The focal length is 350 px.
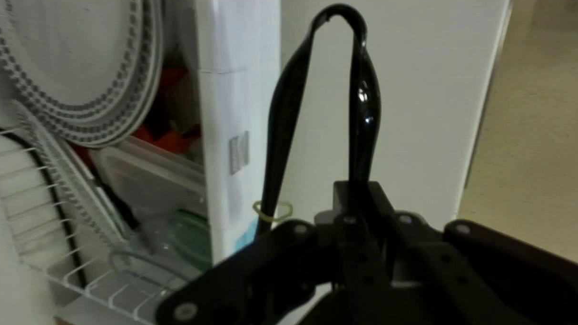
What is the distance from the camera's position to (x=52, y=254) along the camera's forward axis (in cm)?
65.9

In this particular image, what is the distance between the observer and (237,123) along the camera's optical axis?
0.290 metres

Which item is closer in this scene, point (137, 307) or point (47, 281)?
point (137, 307)

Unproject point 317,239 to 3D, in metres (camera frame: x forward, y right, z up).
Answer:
(0.121, 0.010, -0.027)

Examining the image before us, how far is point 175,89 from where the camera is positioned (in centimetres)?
39.9

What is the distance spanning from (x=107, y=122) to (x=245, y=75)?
0.190 metres

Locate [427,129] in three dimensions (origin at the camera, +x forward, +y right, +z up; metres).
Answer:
(0.318, 0.127, 0.030)

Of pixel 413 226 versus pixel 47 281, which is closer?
pixel 413 226

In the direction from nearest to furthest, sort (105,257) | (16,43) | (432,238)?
(432,238) < (16,43) < (105,257)

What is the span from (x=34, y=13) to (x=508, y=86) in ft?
3.394

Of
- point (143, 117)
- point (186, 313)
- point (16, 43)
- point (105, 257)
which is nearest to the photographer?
point (186, 313)

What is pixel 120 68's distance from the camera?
0.351 metres

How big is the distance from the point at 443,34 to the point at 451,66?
1.10 inches

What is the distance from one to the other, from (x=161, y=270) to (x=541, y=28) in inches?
40.48

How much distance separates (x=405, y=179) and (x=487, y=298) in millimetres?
273

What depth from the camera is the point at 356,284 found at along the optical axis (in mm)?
86

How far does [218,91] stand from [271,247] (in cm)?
17.6

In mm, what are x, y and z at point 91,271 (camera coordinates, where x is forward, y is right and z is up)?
(676, -382, -211)

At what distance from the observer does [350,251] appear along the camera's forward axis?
101mm

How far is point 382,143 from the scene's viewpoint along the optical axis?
338 millimetres

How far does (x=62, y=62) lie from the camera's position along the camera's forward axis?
0.403m

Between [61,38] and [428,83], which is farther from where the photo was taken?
[61,38]

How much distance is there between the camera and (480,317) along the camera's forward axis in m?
0.073
